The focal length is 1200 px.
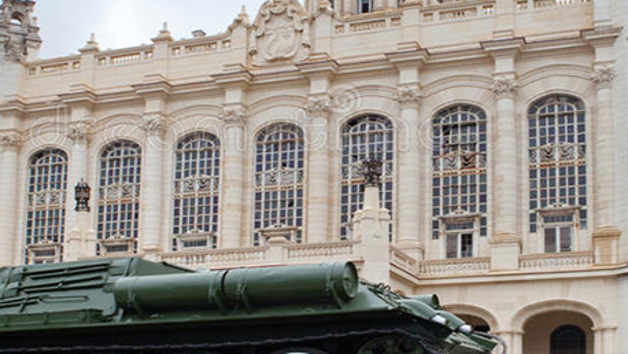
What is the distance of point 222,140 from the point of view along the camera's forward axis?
46.2 meters

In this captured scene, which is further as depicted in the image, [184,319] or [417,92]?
[417,92]

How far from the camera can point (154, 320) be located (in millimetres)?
14164

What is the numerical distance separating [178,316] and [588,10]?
31789 mm

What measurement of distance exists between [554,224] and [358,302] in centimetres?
2944

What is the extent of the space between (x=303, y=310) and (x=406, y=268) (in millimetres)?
26144

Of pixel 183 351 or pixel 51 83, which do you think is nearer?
pixel 183 351

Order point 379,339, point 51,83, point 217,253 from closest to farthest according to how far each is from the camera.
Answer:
point 379,339
point 217,253
point 51,83

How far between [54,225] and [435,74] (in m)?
16.5

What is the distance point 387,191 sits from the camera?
144 feet

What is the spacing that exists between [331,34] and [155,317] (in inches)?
1288

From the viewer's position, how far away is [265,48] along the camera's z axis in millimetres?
46866

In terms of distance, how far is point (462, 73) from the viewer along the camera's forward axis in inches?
1730

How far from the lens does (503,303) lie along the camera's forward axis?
132 feet

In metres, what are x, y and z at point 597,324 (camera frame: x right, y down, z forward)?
(9.14, 4.76, 39.36)

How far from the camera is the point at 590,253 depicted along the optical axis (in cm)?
4001

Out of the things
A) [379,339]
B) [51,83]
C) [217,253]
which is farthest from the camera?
[51,83]

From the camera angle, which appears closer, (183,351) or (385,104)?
(183,351)

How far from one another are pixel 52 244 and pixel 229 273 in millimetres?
34764

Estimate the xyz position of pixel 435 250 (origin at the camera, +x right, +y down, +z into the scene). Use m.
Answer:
(4.30, 2.60, 42.89)

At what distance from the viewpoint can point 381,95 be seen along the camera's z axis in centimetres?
4478

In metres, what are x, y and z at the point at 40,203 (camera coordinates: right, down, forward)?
(-11.24, 1.10, 48.78)

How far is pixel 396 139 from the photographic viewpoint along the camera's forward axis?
44.0 m
